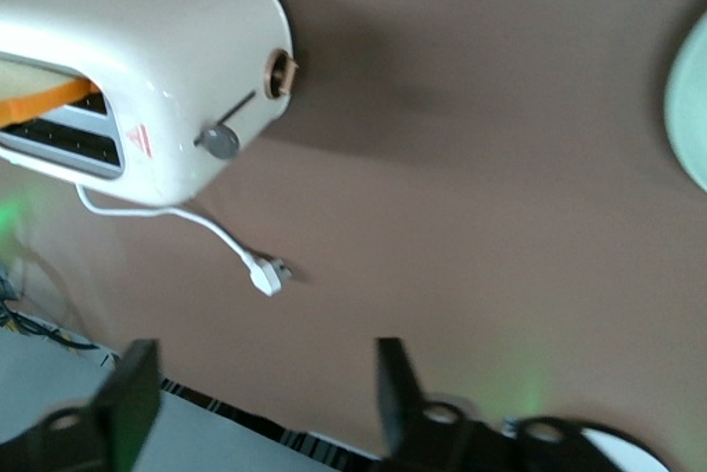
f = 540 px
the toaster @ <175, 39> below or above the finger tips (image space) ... above
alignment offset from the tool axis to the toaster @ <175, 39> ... left: 72 millimeters, up: 107 millimeters
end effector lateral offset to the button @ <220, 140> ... left: 43 millimeters
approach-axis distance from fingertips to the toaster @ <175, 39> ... 189 millimeters
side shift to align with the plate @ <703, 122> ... right: 258 millimeters
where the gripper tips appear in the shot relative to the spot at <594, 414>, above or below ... above
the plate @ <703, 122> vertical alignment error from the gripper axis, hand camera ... up: 56 millimeters
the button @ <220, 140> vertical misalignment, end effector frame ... up: 45 millimeters
